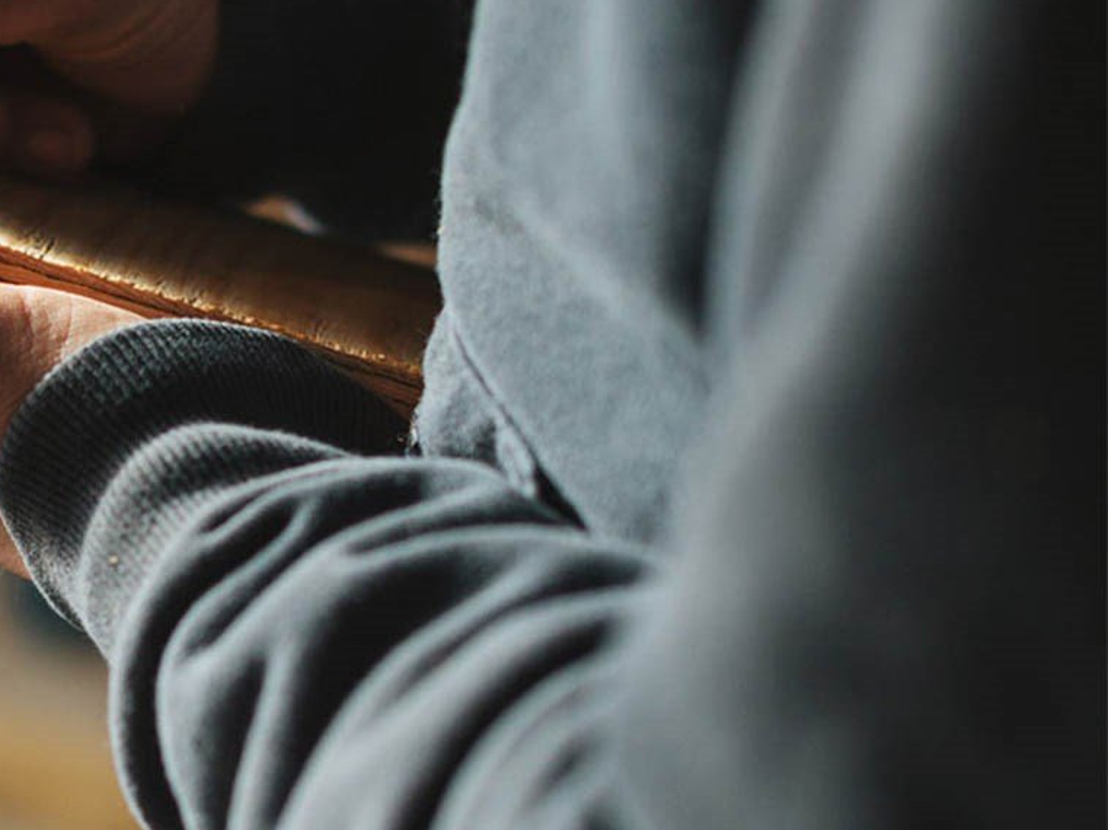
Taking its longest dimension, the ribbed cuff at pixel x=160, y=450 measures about 8.0 cm.
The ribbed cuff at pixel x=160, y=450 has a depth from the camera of 69.9 cm.
